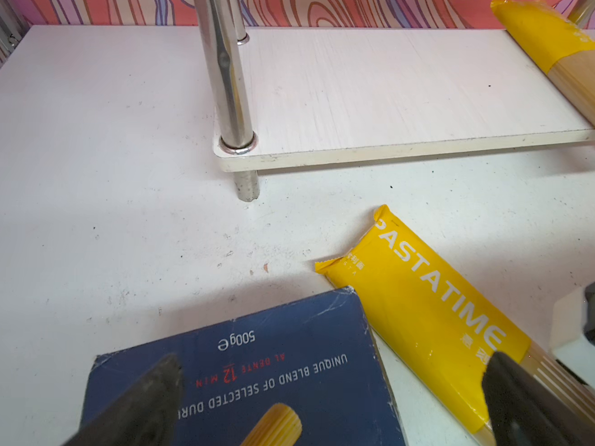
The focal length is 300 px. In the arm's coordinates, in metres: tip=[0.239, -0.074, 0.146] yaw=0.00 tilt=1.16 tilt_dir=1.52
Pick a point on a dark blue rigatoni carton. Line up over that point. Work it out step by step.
Dark blue rigatoni carton: pixel (288, 408)
Spot straight below the gripper: (313, 409)
Error right in the image: about -0.012 m
Error up in the image: about 0.001 m
Image right, in the arm's axes = (cos(yaw), sin(yaw)) = (cos(0.00), sin(0.00)) = (1.000, 0.000)
Image up, in the arm's axes = (-sin(yaw), cos(yaw)) = (0.000, 1.000)
Move = error right * image right + error up * image up = -0.012 * (1.000, 0.000) + 0.001 * (0.000, 1.000) = (-0.012, 0.001) m
Target = tip + move = (0.239, -0.074) + (-0.012, 0.001) = (0.227, -0.073) m
Length of the move = sqrt((-0.012)^2 + 0.001^2) = 0.012 m
Lined up before moving (within 0.02 m)? 0.012 < 0.02, so yes
